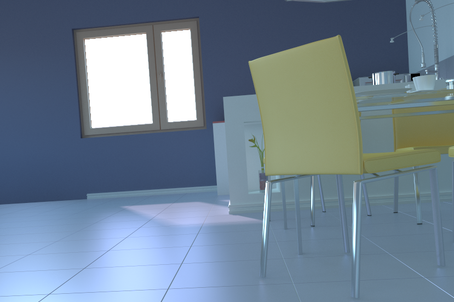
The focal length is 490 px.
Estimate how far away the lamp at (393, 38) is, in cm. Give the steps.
Edge pixels: (389, 42), (430, 24)
True span ≈ 42.0 cm
Span in pixels = √((430 − 389)² + (42 − 24)²) = 45 px
Depth = focal length × true span / span in pixels = 490 × 42.0 / 45 = 457.3 cm
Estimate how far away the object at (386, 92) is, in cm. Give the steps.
Edge pixels: (355, 94), (408, 90)
True span ≈ 21.4 cm
Span in pixels = √((408 − 355)² + (94 − 90)²) = 53 px
Depth = focal length × true span / span in pixels = 490 × 21.4 / 53 = 197.8 cm
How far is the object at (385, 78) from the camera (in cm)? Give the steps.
Edge pixels: (372, 78), (395, 76)
True span ≈ 16.3 cm
Span in pixels = √((395 − 372)² + (78 − 76)²) = 23 px
Depth = focal length × true span / span in pixels = 490 × 16.3 / 23 = 347.3 cm
